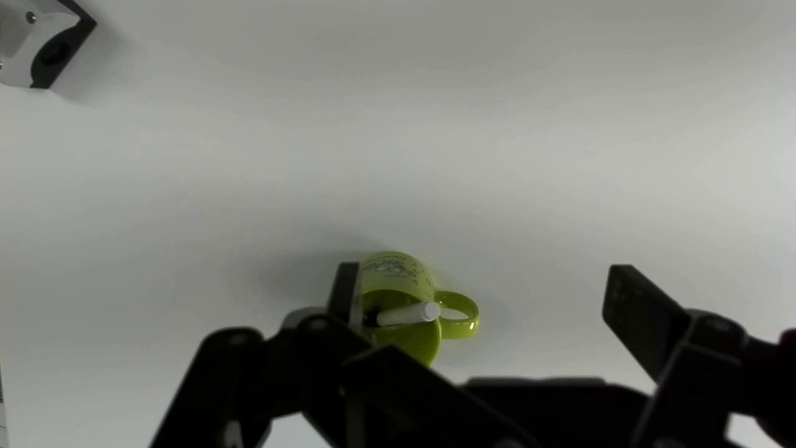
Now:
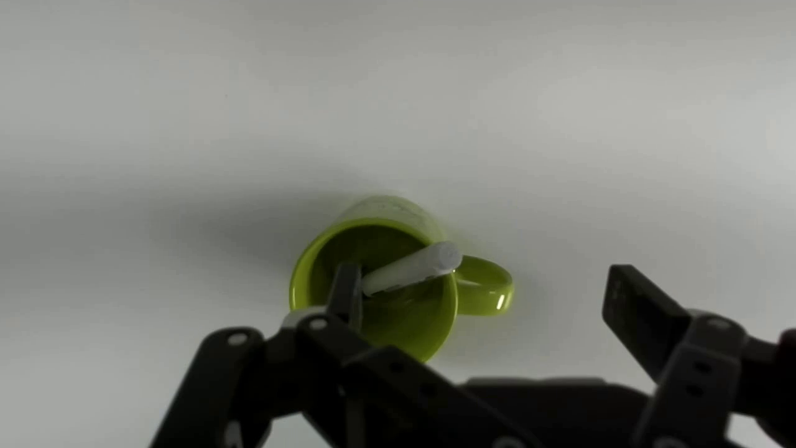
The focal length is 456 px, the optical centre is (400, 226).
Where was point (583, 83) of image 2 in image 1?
[525, 167]
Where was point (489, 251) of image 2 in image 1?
[466, 286]
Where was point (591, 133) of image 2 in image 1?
[533, 201]
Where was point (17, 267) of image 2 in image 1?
[124, 315]
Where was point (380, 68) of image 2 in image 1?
[380, 164]
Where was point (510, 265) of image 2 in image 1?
[480, 299]
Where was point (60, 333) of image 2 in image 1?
[157, 360]
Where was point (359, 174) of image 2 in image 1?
[369, 238]
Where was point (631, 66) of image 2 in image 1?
[558, 154]
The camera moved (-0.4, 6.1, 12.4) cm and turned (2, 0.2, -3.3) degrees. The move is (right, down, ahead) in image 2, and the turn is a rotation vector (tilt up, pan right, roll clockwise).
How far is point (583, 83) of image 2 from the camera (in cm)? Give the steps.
In image 1: (525, 167)
Lens distortion: small
Without the rotation = (525, 167) rotated by (-2, -0.2, 3.3) degrees = (526, 190)
Shift in y = 190 - 83 = 107 px
Pixels from centre = 190 - 226 = -36 px
Depth = (focal length · move down - pixels from centre · move ahead) / shift = (456 · 6.1 - (-36) · 12.4) / 107 = (2781.6 - (-446.4)) / 107 = 3228 / 107 = 30.2 cm
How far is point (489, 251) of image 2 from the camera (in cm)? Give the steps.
In image 1: (466, 286)
Lens distortion: small
Without the rotation = (466, 286) rotated by (-2, -0.2, 3.3) degrees = (461, 306)
Shift in y = 306 - 251 = 55 px
Pixels from centre = 306 - 226 = 80 px
Depth = (focal length · move down - pixels from centre · move ahead) / shift = (456 · 6.1 - 80 · 12.4) / 55 = (2781.6 - 992) / 55 = 1789.6 / 55 = 32.5 cm
